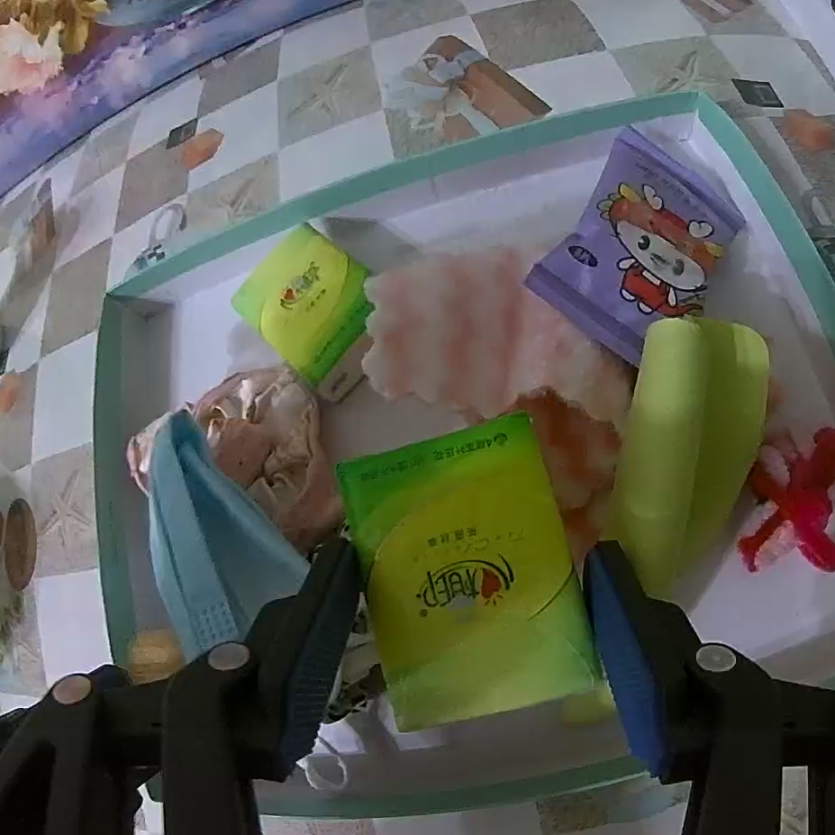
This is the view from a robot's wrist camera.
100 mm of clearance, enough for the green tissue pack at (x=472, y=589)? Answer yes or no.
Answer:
Yes.
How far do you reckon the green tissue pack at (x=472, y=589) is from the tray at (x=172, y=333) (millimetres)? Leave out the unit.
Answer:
209
